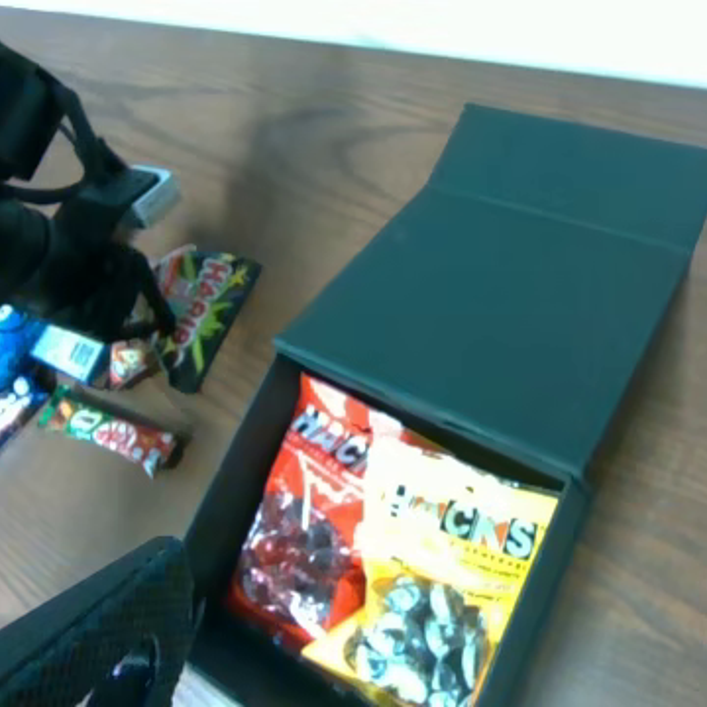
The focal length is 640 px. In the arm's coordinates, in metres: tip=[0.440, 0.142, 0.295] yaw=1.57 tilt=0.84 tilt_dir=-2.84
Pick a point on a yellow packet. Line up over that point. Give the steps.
Yellow packet: at (450, 531)
Where the gripper would land: (610, 589)
Error right in the image ≈ -0.080 m
Error up in the image ≈ 0.030 m
Image right, in the arm's axes = (cos(yaw), sin(yaw)) = (cos(1.57), sin(1.57)) = (0.001, 1.000)
Image up, in the arm's axes = (-sin(yaw), cos(yaw)) = (-1.000, 0.001)
Move = error right * image right + error up * image up = -0.080 * (0.001, 1.000) + 0.030 * (-1.000, 0.001) = (-0.030, -0.080) m
New position = tip + move = (0.440, 0.142) + (-0.030, -0.080) = (0.410, 0.062) m
Length of the move = sqrt((-0.030)^2 + (-0.080)^2) = 0.085 m
Lined up before moving (within 0.02 m)? 0.085 >= 0.02, so no
